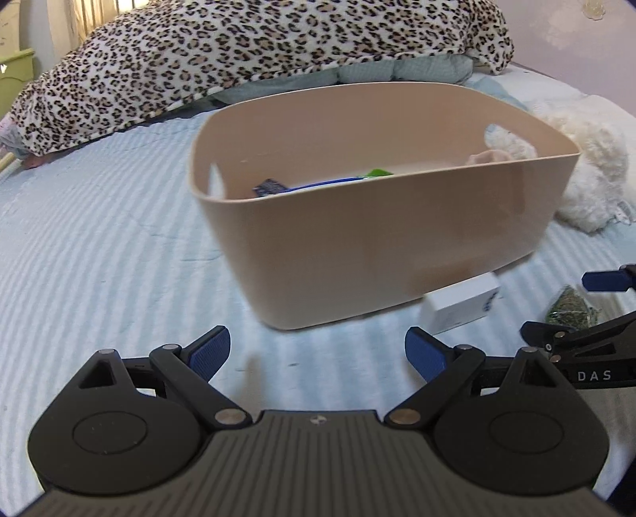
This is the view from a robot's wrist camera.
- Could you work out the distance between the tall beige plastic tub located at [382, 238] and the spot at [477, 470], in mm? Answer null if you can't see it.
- The Euclidean distance from the tall beige plastic tub located at [382, 238] to the spot at [477, 470] measures 115 mm.
